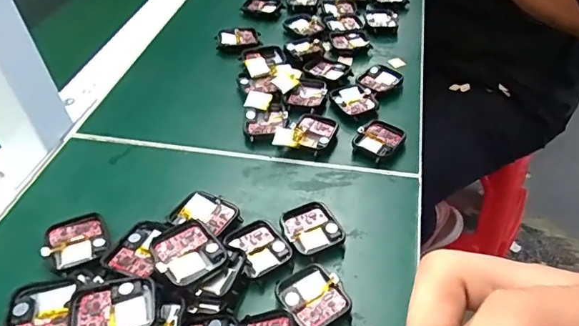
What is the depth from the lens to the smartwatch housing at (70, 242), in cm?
31.3
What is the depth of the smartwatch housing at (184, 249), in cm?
29.1
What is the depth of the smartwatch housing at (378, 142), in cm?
40.9
